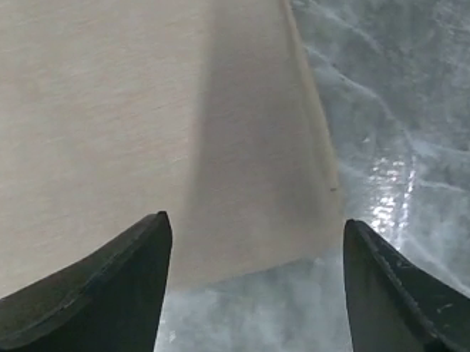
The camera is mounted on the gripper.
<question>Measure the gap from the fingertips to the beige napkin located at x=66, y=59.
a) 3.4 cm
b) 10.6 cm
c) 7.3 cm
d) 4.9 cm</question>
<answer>b) 10.6 cm</answer>
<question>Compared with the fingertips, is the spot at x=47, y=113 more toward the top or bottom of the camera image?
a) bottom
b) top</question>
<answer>b) top</answer>
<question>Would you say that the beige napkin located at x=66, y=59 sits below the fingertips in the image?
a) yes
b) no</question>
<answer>b) no</answer>
